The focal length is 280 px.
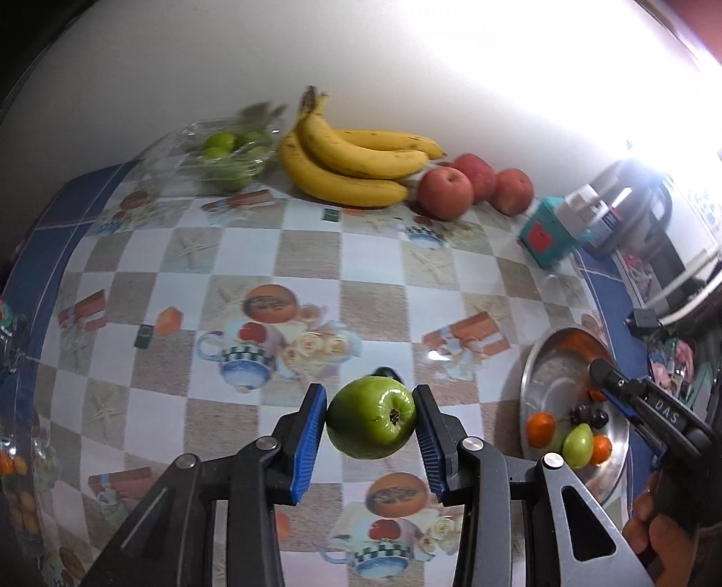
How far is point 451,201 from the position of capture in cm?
31.0

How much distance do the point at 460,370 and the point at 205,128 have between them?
48.9 cm

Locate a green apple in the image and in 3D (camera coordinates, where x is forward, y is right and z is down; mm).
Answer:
[370, 418], at (93, 2, 35)

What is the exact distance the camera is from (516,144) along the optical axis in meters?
0.359

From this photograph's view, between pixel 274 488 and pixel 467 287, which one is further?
pixel 467 287

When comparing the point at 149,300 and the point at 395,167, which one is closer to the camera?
the point at 149,300

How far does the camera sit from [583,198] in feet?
0.759

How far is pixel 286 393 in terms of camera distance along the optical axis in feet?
0.708

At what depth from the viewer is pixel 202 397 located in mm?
197

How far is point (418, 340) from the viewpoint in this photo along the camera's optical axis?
25.9cm

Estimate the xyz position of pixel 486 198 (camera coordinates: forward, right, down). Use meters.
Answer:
(0.368, 0.186, -0.183)

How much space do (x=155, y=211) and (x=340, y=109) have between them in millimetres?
297

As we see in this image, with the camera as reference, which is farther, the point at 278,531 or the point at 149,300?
the point at 149,300

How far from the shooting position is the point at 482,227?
14.14 inches

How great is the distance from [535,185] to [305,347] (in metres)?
0.524

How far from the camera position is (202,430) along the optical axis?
18.5cm

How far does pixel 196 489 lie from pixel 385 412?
0.222 ft

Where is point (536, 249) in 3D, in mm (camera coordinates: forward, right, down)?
(349, 255, -101)
